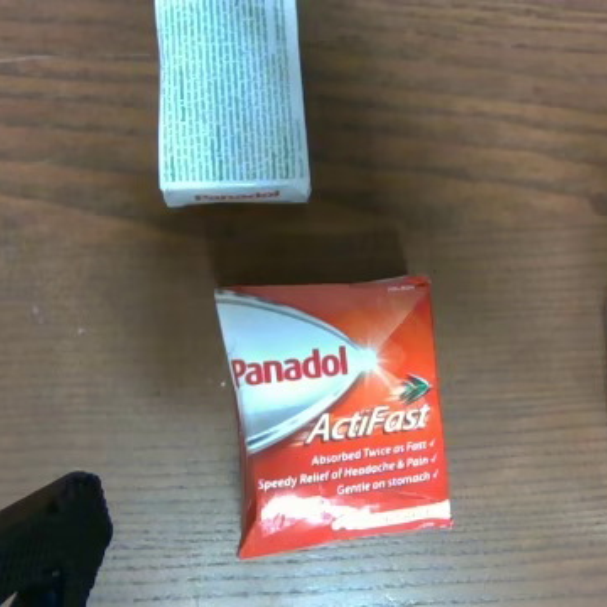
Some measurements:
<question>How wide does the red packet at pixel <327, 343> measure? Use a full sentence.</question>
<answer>Width-wise, the red packet at pixel <327, 343> comes in at 2.4 inches.</answer>
